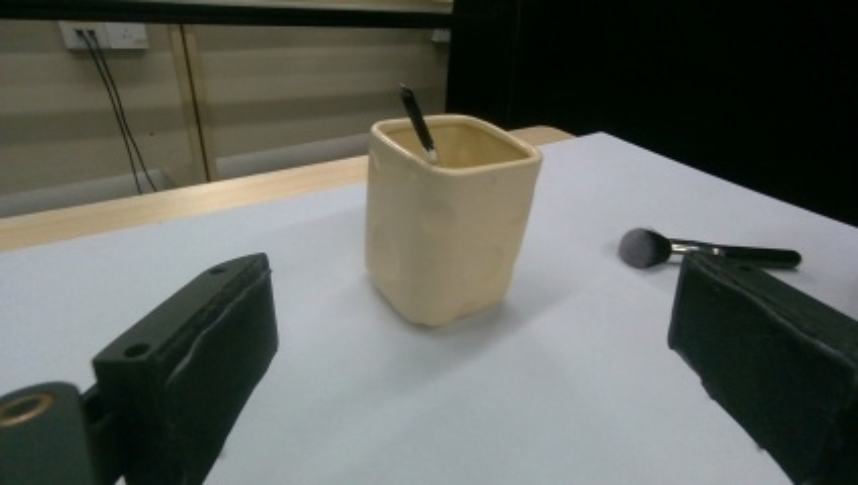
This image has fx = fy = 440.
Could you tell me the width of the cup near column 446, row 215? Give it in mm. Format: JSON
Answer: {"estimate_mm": 97}
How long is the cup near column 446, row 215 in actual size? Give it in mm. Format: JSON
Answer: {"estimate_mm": 139}
